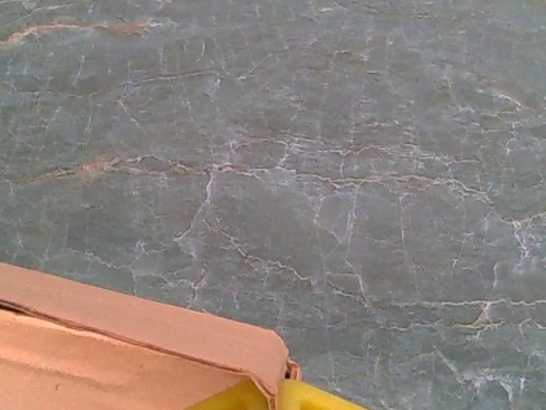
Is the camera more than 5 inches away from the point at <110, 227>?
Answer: yep
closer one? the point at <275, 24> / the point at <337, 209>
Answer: the point at <337, 209>
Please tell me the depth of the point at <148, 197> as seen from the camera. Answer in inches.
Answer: 9.7 inches
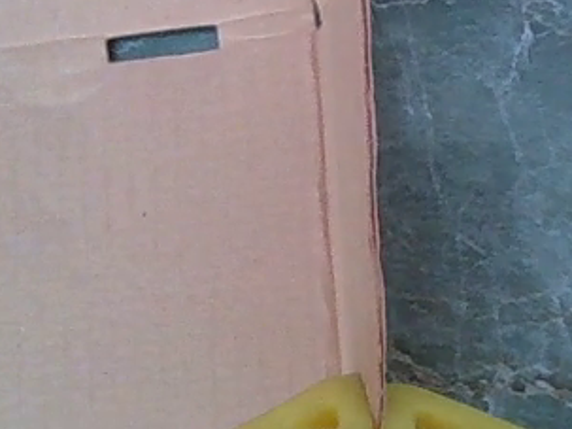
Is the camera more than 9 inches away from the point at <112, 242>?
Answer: nope
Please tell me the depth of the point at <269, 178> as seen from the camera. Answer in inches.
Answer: 5.0 inches
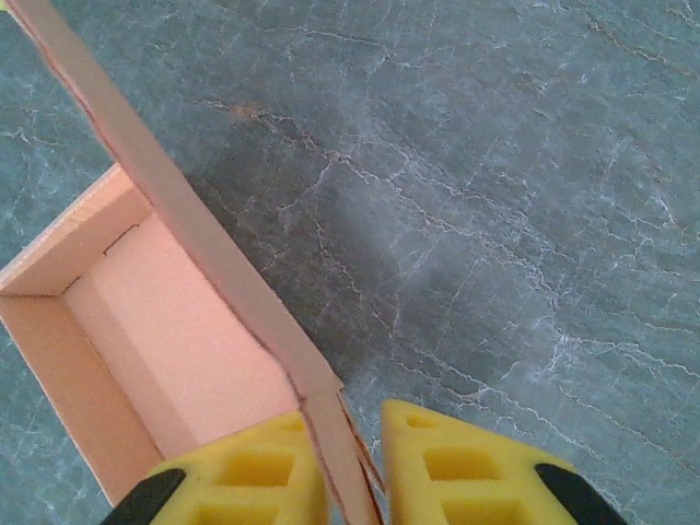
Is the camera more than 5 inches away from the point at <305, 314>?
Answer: yep
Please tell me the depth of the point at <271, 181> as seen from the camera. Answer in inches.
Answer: 9.3 inches
